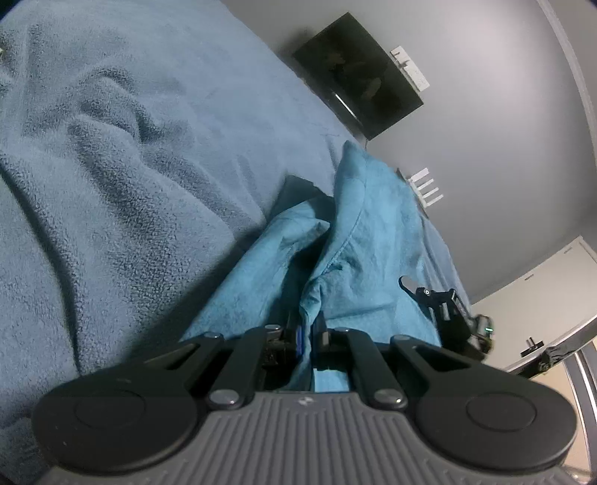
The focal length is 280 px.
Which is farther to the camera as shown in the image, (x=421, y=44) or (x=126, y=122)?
(x=421, y=44)

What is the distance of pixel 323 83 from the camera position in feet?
5.31

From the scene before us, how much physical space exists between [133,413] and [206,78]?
396 millimetres

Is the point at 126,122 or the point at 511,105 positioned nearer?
the point at 126,122

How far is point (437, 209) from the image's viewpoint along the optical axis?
2204 millimetres

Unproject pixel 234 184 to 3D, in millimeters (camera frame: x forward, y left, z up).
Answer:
(266, 74, 65)

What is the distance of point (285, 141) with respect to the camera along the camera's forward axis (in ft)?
1.41

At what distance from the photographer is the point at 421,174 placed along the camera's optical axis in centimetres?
205.2

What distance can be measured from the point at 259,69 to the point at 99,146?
0.54m

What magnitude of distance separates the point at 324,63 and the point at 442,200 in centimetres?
143.4

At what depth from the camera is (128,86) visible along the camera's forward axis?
6.93 inches

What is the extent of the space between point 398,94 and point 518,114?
1.15 m

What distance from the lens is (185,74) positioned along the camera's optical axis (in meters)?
0.27

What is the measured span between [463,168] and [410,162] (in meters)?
0.47

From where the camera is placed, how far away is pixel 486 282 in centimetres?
257.9

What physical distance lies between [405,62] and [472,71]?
560 millimetres

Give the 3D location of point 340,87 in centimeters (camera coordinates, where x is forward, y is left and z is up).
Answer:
(162.1, -20.3, 107.6)

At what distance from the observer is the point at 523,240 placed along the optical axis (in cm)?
225.3

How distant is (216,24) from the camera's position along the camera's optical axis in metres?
0.48

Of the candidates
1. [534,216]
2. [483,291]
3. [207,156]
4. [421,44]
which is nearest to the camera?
[207,156]

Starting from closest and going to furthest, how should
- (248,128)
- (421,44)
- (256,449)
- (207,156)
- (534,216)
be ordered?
(256,449)
(207,156)
(248,128)
(421,44)
(534,216)

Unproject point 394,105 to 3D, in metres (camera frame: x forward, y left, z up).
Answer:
(1.637, -0.572, 0.975)
